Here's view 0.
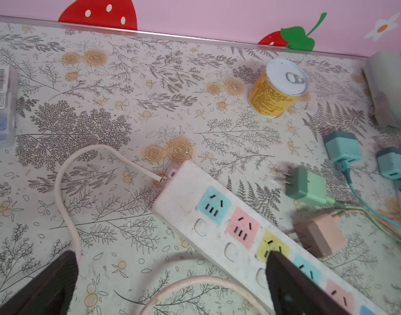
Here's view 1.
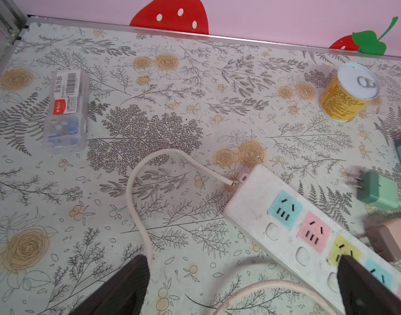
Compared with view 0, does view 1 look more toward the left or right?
left

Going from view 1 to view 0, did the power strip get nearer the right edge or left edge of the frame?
left edge

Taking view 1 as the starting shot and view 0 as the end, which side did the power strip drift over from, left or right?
right

